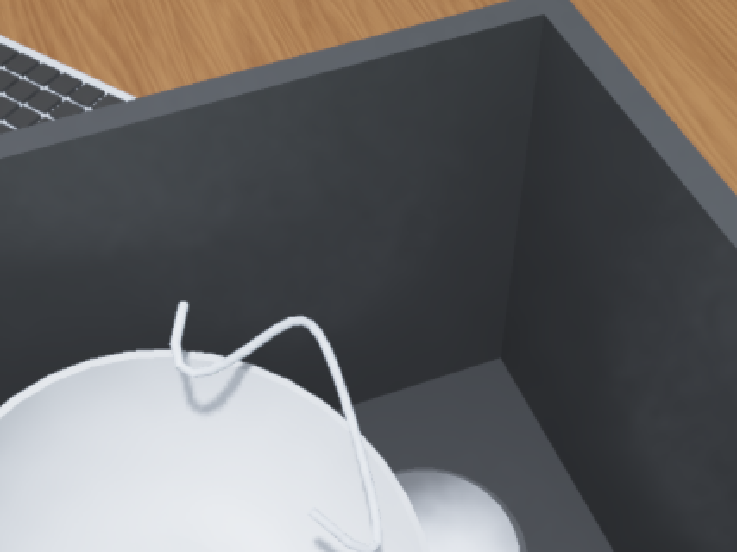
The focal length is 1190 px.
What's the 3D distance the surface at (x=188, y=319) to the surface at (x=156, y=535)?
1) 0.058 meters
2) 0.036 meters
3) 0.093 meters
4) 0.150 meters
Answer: 3
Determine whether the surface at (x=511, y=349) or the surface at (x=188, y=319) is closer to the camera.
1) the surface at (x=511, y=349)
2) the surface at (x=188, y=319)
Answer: 2
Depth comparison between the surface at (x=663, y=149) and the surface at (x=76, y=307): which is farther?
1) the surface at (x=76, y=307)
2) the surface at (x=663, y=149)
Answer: 1
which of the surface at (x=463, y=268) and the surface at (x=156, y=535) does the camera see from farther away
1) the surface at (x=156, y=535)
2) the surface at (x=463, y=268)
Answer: 2
